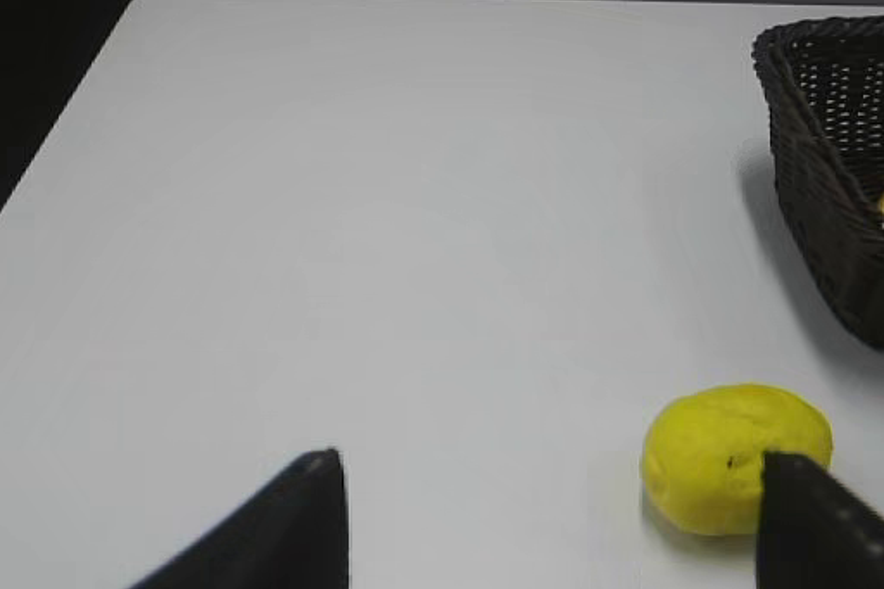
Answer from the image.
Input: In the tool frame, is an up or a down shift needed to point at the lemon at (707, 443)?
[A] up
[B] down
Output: [B] down
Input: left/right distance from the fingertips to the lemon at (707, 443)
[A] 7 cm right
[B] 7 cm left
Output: [A] 7 cm right
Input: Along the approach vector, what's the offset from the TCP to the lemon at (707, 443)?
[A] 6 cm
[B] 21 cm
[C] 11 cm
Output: [B] 21 cm
